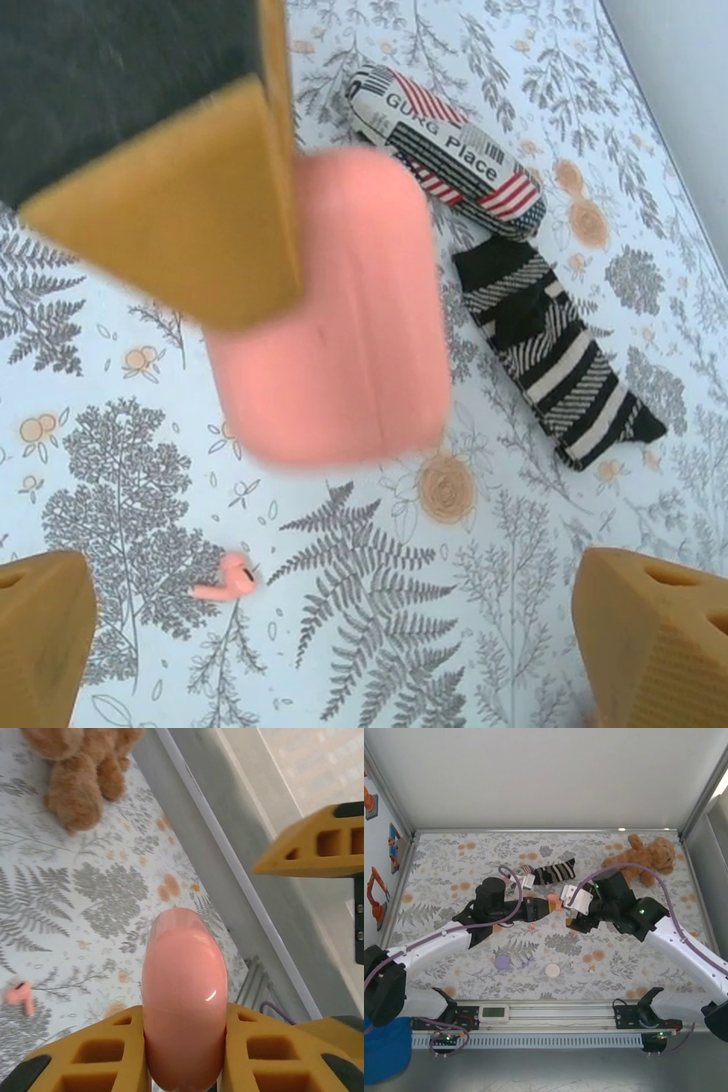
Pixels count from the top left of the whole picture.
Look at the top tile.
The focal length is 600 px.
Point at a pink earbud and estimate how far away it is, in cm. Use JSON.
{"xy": [237, 581], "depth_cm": 29.0}
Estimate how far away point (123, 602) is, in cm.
28.1
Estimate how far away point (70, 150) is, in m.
0.071
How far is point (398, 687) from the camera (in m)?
0.318
